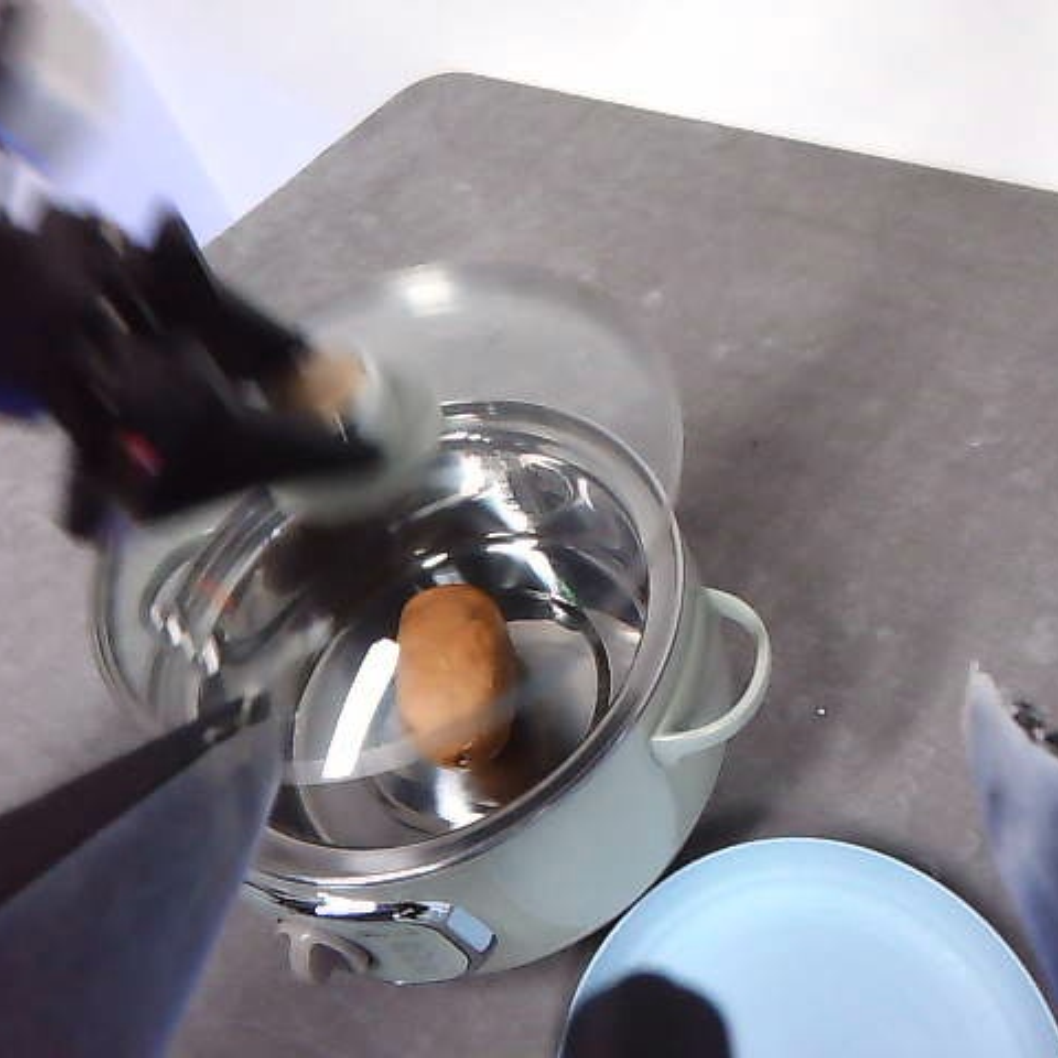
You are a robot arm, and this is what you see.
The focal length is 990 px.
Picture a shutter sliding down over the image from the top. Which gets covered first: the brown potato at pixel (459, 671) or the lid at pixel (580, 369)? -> the lid
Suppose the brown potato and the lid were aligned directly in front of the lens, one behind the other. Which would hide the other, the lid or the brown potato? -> the brown potato
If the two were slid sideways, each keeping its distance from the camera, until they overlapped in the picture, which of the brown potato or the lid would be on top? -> the brown potato
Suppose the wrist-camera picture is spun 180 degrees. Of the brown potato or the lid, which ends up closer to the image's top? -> the brown potato
